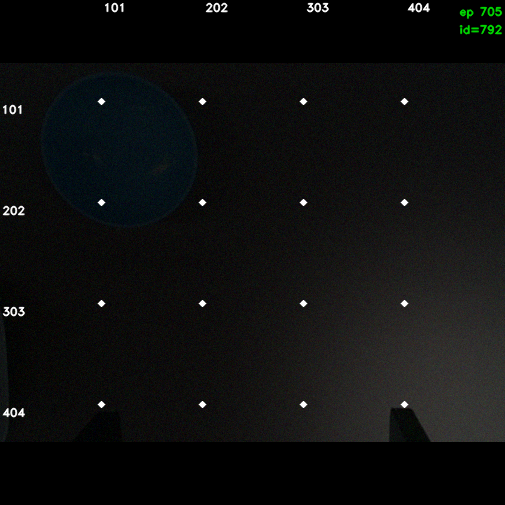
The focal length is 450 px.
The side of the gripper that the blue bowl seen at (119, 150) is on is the left.
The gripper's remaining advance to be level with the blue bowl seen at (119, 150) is 284 millimeters.
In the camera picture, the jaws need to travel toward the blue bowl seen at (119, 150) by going up.
